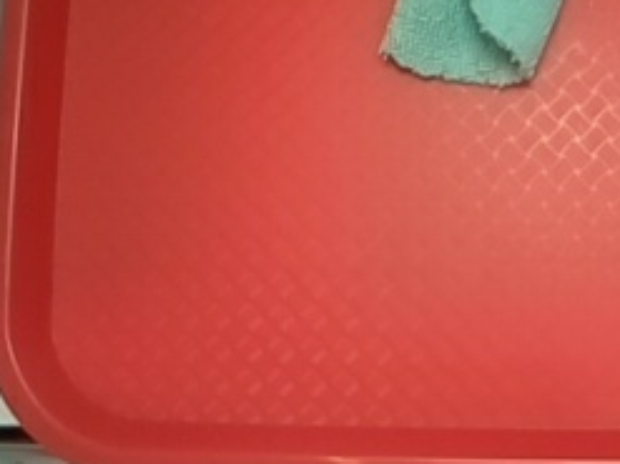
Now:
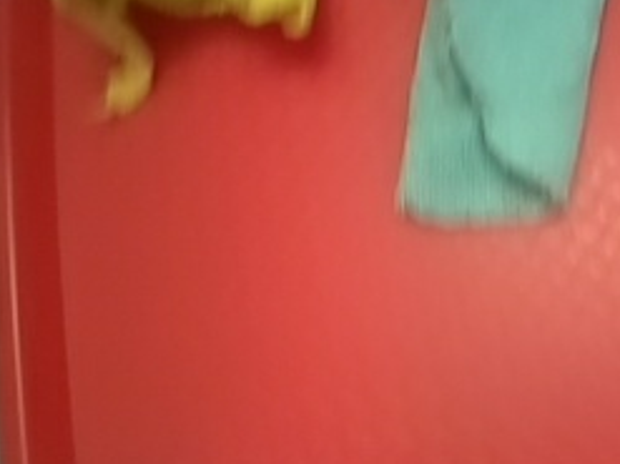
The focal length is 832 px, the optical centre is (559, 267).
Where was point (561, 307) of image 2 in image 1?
[510, 166]
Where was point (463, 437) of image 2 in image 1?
[405, 264]
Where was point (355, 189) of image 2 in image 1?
[345, 31]
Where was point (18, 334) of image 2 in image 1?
[20, 107]
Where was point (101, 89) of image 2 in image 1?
out of view
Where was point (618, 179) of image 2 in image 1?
[581, 64]
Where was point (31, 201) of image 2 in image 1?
out of view
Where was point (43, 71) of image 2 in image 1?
out of view
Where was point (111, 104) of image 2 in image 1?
out of view
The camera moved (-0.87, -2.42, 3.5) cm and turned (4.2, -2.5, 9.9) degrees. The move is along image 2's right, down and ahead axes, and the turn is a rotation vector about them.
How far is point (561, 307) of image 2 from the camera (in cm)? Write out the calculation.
Same point in image 1: (510, 166)
Lens distortion: small
Without the rotation = (510, 166) rotated by (-4.2, 2.5, -9.9) degrees = (535, 234)
Shift in y = 234 - 307 = -73 px
Pixels from centre = 234 - 267 = -33 px
Depth = (focal length * move down - pixels from centre * move ahead) / shift = (832 * (-2.42) - (-33) * 3.5) / (-73) = (-2013.44 - (-115.5)) / (-73) = -1897.94 / (-73) = 26.0 cm
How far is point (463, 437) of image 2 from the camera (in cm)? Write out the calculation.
Same point in image 1: (405, 264)
Lens distortion: small
Without the rotation = (405, 264) rotated by (-4.2, 2.5, -9.9) degrees = (449, 348)
Shift in y = 348 - 437 = -89 px
Pixels from centre = 348 - 267 = 81 px
Depth = (focal length * move down - pixels from centre * move ahead) / shift = (832 * (-2.42) - 81 * 3.5) / (-89) = (-2013.44 - 283.5) / (-89) = -2296.94 / (-89) = 25.8 cm
